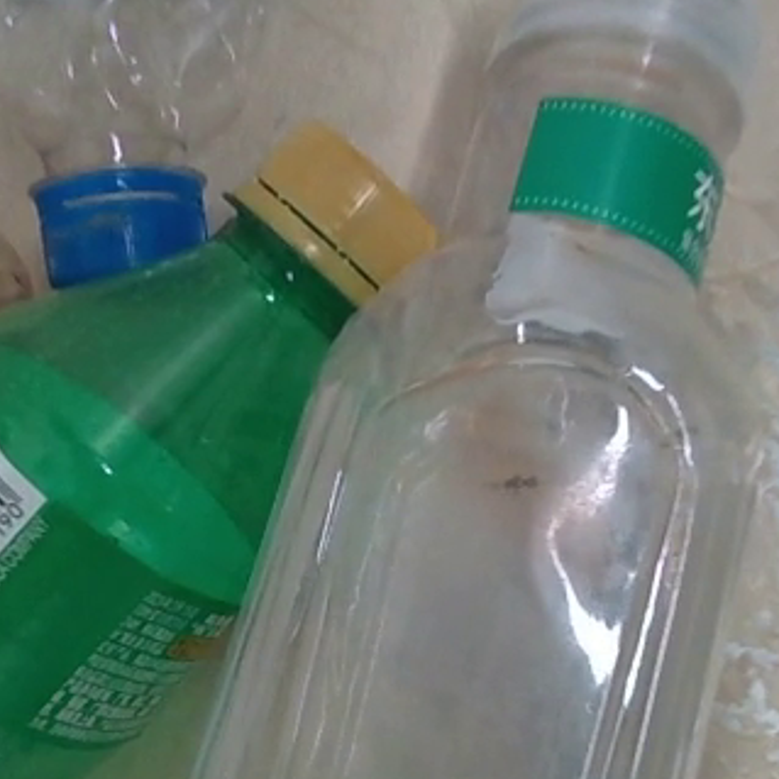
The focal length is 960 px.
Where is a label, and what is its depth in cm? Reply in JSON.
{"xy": [611, 164], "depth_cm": 12.6}
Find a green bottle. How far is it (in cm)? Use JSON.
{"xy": [37, 553], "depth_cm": 12.5}
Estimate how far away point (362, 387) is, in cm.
12.7
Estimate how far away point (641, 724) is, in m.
0.148
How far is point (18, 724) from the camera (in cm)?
13.1
